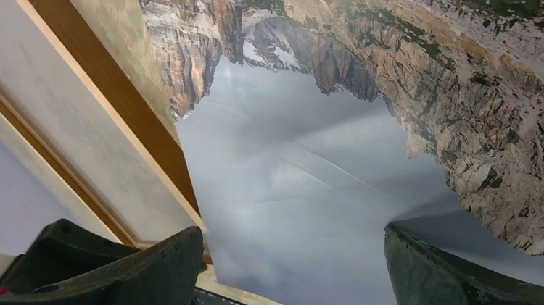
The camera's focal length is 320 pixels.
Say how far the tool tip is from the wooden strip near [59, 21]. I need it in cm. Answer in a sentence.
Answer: The distance from the fingertips to the wooden strip near [59, 21] is 18.9 centimeters.
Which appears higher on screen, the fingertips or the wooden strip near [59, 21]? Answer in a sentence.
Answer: The wooden strip near [59, 21] is higher in the frame.
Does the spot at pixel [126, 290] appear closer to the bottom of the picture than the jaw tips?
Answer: Yes.
